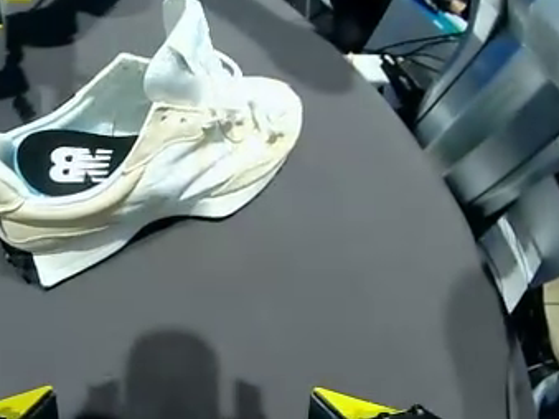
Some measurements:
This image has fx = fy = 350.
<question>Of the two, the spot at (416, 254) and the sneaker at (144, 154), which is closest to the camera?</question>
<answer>Pretty sure it's the sneaker at (144, 154).</answer>
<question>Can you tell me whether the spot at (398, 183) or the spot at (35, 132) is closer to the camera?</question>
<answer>Going with the spot at (35, 132).</answer>
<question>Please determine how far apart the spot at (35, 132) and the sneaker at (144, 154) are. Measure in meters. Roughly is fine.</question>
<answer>Around 0.08 m.</answer>
